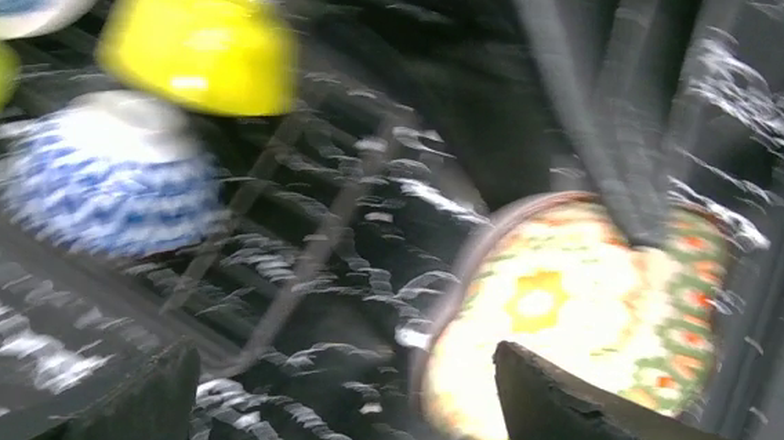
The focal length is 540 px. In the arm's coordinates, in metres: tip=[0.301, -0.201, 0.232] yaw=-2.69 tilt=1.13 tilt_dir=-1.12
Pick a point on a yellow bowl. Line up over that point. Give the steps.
Yellow bowl: at (191, 37)
Where the gripper would land: (343, 399)
Offset right in the picture ≈ -0.090 m
Offset up in the picture ≈ 0.190 m
Picture right, in the arm's axes = (cos(yaw), sin(yaw)) = (cos(-2.69), sin(-2.69)) = (-0.900, -0.436)
Picture up, in the arm's axes = (-sin(yaw), cos(yaw)) = (0.436, -0.900)
Move = offset right * picture right + offset up * picture up = -0.090 * (-0.900, -0.436) + 0.190 * (0.436, -0.900) = (0.164, -0.132) m
Target = tip + move = (0.301, -0.201) + (0.164, -0.132) = (0.465, -0.333) m
Length of the move = sqrt(0.164^2 + (-0.132)^2) = 0.211 m
Lined up before moving (within 0.02 m)? 0.211 >= 0.02, so no
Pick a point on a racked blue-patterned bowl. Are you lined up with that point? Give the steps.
Racked blue-patterned bowl: at (111, 178)
Where the gripper would land: (343, 399)
Offset right in the picture ≈ -0.124 m
Offset up in the picture ≈ 0.105 m
Picture right, in the arm's axes = (cos(yaw), sin(yaw)) = (cos(-2.69), sin(-2.69)) = (-0.900, -0.436)
Picture up, in the arm's axes = (-sin(yaw), cos(yaw)) = (0.436, -0.900)
Move = offset right * picture right + offset up * picture up = -0.124 * (-0.900, -0.436) + 0.105 * (0.436, -0.900) = (0.157, -0.040) m
Target = tip + move = (0.301, -0.201) + (0.157, -0.040) = (0.458, -0.241) m
Length of the move = sqrt(0.157^2 + (-0.040)^2) = 0.162 m
Lined up (within 0.02 m)? 0.162 >= 0.02, so no
